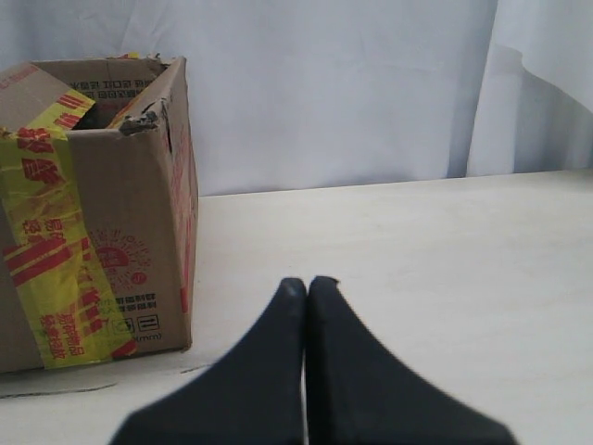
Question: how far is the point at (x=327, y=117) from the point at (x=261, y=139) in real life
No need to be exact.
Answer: 98 mm

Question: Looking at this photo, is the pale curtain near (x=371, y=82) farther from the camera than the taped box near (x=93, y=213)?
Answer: yep

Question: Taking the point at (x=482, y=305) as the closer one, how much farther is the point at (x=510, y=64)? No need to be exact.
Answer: 218 mm

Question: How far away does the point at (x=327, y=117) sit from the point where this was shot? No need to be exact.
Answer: 646 mm

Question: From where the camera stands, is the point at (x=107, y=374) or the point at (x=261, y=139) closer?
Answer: the point at (x=107, y=374)

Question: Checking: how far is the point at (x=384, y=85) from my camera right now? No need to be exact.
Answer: 637 mm

